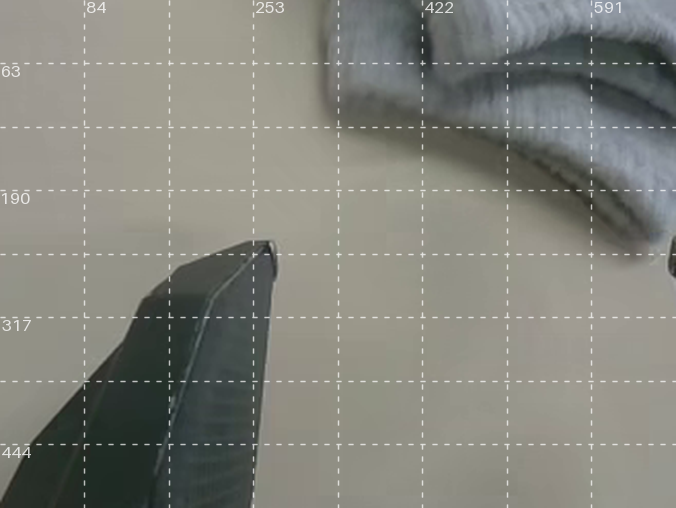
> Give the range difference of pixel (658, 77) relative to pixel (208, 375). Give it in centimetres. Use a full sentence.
The additional distance from the camera to pixel (658, 77), beyond pixel (208, 375), is 8.7 centimeters.
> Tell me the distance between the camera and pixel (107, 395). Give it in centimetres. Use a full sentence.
Judging by eye, pixel (107, 395) is 6.9 centimeters from the camera.
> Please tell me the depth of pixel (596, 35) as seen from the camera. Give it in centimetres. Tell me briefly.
Pixel (596, 35) lies at roughly 15.3 centimeters from the camera.
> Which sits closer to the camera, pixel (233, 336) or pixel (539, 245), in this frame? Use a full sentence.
In this photo, of pixel (233, 336) and pixel (539, 245), the one closer to the camera is pixel (233, 336).
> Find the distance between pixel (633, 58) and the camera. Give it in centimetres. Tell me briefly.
The picture puts pixel (633, 58) at a depth of 15.9 centimeters.
